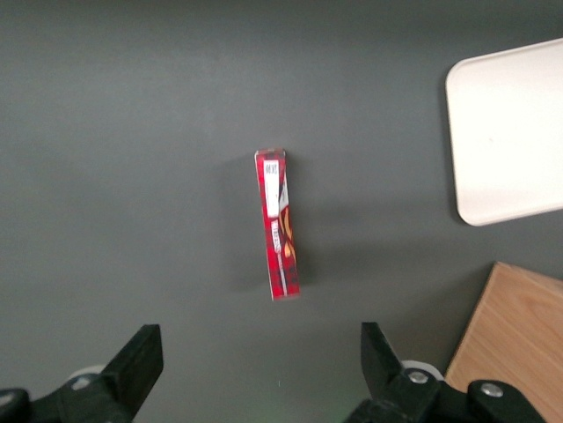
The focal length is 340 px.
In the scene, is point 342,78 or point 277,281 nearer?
point 277,281

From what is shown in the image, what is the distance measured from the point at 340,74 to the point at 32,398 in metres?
0.796

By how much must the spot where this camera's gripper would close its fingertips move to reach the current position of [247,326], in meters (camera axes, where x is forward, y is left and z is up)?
(0.451, 0.053, -0.146)

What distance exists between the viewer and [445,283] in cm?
60.5

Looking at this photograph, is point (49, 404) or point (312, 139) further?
point (312, 139)

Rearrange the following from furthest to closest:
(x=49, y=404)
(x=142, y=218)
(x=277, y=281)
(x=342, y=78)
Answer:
(x=142, y=218) → (x=342, y=78) → (x=277, y=281) → (x=49, y=404)

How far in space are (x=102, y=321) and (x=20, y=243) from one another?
188 mm

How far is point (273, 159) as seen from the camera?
0.452 metres

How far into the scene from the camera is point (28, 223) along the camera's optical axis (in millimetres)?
565

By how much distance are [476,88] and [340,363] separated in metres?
0.523

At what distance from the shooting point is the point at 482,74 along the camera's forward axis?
0.528 meters

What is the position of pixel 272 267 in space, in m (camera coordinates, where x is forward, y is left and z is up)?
(0.482, 0.017, -0.072)

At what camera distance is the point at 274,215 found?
1.499 feet

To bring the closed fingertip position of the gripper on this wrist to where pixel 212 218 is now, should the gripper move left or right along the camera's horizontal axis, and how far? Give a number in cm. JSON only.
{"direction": "left", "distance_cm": 10.7}

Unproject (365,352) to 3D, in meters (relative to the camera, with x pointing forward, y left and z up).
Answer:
(0.143, -0.034, -0.057)

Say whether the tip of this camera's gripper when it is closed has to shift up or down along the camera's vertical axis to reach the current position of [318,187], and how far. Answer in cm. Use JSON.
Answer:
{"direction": "up", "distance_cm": 10.0}

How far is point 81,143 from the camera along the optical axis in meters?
0.539

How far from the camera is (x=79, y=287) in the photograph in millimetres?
591

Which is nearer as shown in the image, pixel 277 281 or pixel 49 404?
pixel 49 404

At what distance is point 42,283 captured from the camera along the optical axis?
58.8 cm

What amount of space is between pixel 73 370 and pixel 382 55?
76.4 centimetres

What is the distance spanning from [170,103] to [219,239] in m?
0.230

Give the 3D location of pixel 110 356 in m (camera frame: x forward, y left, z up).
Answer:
(0.621, 0.318, -0.257)

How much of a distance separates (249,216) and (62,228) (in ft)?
1.029

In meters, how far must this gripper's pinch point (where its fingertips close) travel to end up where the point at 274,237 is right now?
0.305

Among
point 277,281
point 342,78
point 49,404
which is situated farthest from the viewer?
point 342,78

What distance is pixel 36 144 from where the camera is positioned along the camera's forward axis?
53.8cm
